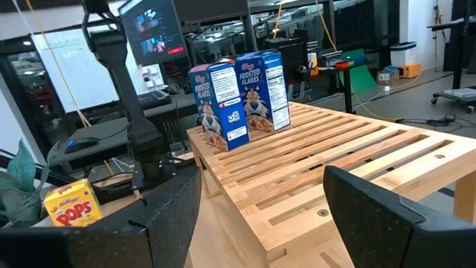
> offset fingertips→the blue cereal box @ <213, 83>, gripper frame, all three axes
5.3 centimeters left, 0.3 centimeters up, 24.8 centimeters forward
